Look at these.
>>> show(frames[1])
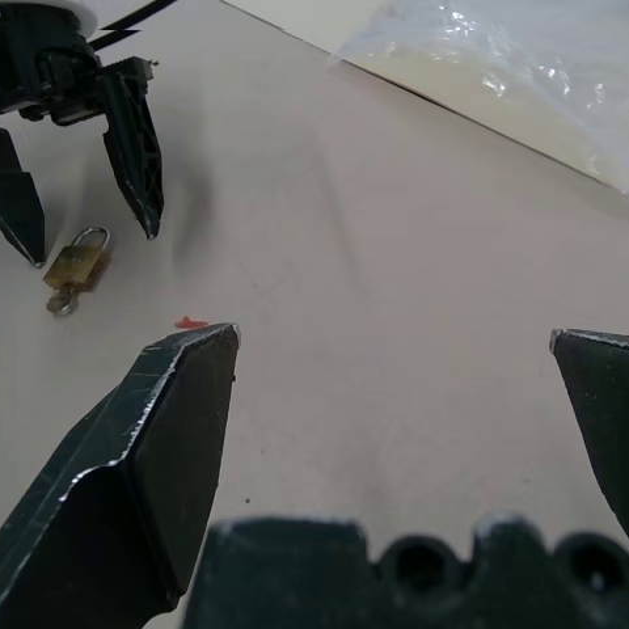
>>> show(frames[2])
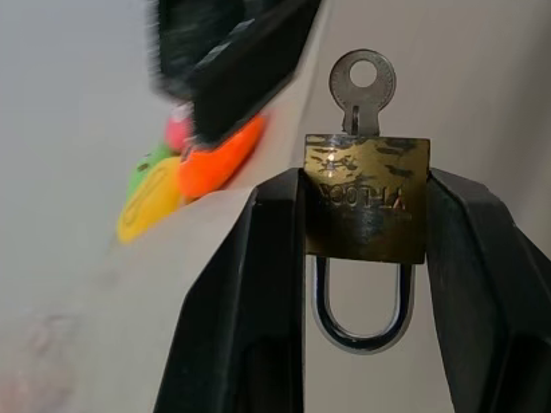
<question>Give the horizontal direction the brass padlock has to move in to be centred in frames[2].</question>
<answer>Left.</answer>
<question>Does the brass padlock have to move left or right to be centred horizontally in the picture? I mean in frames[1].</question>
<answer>Right.</answer>
